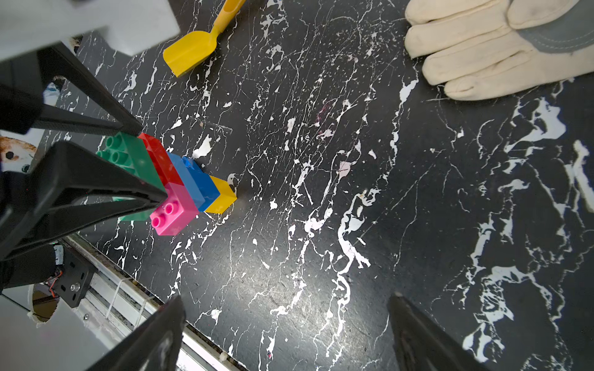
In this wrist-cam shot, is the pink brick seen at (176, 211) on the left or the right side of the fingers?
Pretty sure it's left.
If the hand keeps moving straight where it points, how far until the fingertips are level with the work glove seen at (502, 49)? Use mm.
181 millimeters along the approach axis.
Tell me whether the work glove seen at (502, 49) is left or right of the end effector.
Going by the photo, right.
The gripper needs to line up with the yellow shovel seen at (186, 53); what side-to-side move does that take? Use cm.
17.5 centimeters left, approximately.
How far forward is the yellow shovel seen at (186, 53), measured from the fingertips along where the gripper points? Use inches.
13.5 inches.
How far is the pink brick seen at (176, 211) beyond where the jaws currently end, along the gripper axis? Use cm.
Around 8.7 centimeters to go.
